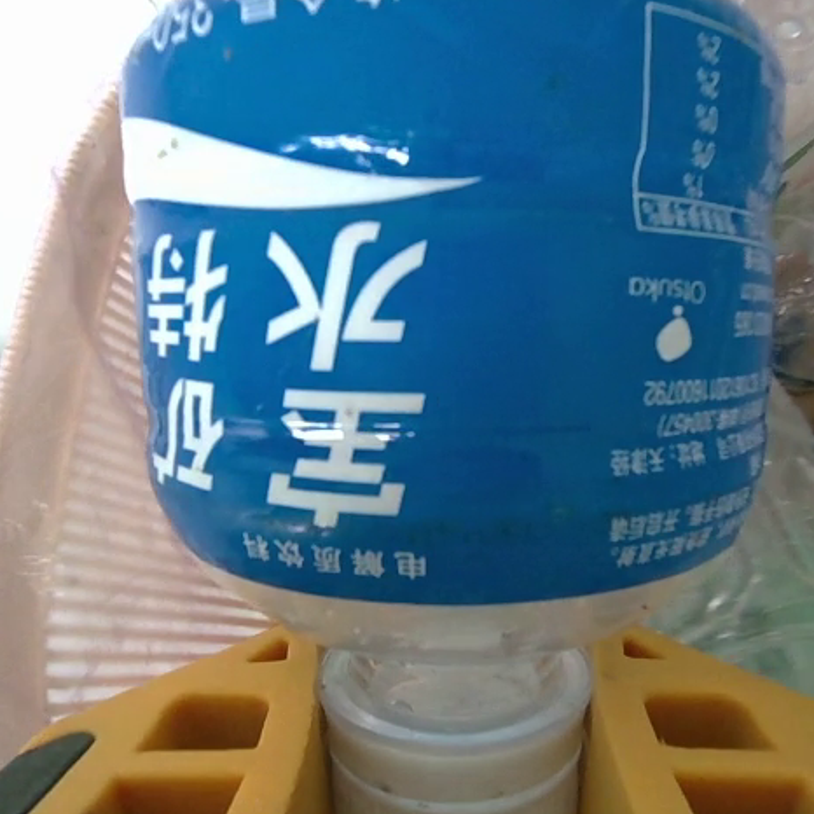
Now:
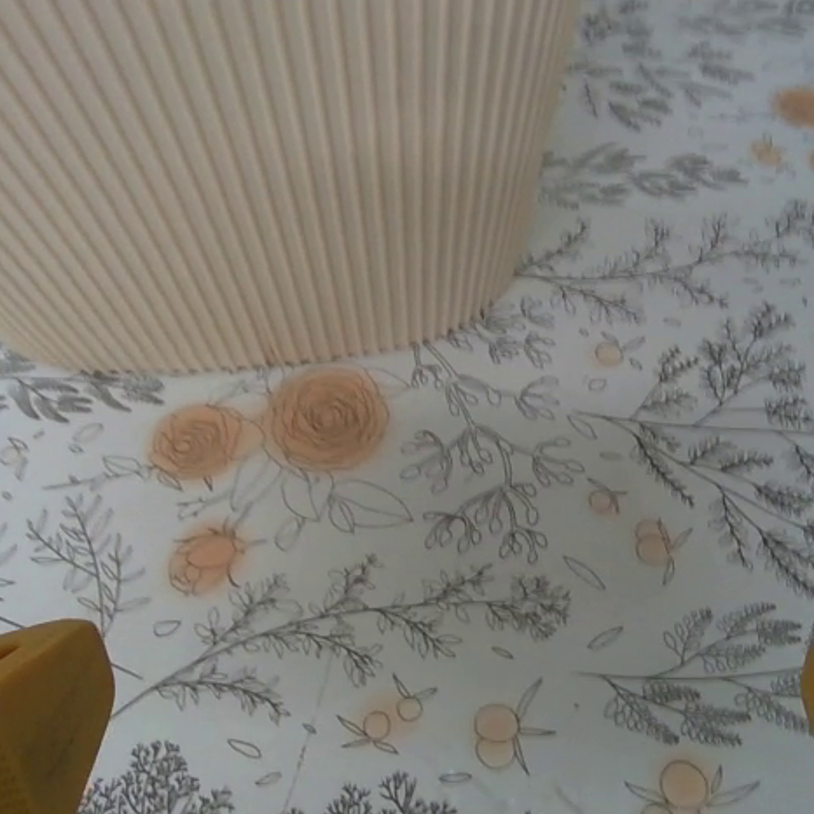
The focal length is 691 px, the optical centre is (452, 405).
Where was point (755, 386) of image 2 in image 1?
out of view
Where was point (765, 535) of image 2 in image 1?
out of view
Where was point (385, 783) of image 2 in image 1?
out of view
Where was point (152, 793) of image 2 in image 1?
out of view
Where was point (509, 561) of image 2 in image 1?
out of view
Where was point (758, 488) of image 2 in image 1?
out of view
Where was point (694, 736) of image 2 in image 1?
out of view
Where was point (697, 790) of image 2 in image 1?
out of view
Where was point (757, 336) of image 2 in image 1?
out of view
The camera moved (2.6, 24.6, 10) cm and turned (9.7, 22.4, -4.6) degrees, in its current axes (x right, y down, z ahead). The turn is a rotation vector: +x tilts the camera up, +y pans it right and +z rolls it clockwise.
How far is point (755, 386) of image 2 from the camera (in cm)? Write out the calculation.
Same point in image 1: out of view, so can't triangulate
Depth: about 23.0 cm
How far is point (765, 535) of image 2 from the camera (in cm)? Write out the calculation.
Same point in image 1: out of view, so can't triangulate
Depth: about 20.3 cm
